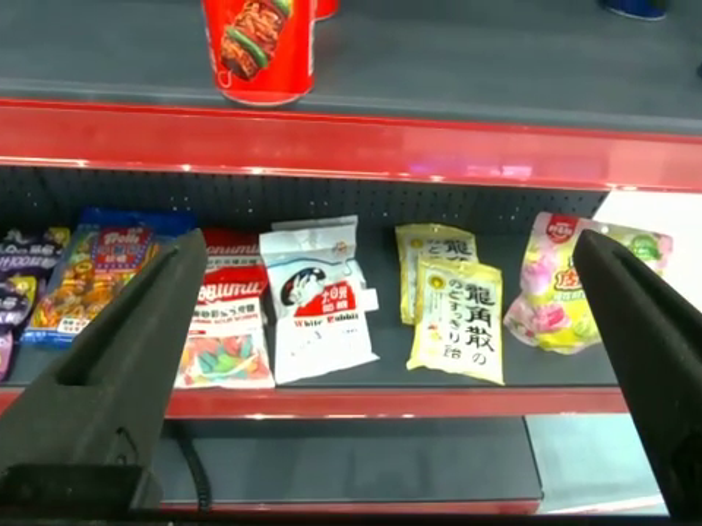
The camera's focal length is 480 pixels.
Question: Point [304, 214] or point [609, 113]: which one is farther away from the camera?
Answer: Point [304, 214]

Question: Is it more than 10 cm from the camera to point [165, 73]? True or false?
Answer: True

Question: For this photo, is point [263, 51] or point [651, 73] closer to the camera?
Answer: Point [263, 51]

